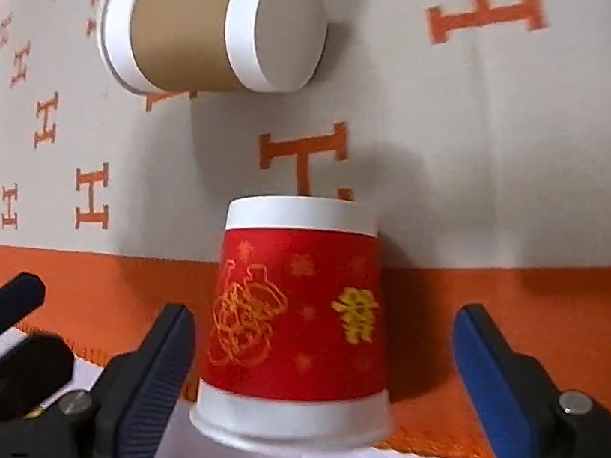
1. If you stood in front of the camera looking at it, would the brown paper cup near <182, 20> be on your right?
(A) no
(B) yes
B
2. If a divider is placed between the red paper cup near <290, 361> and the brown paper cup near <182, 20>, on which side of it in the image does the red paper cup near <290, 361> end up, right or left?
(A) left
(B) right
B
